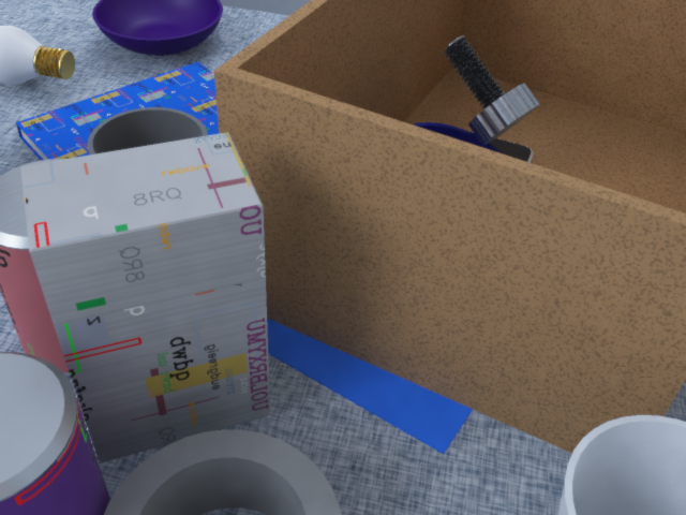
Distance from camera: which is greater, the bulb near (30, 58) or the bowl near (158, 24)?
The bowl.
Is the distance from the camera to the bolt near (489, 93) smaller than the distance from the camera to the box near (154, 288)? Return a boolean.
False
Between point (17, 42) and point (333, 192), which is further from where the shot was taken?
Point (17, 42).
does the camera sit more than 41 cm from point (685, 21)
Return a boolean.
True
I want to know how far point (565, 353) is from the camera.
37.4 cm.
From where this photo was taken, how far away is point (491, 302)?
37.7 cm.
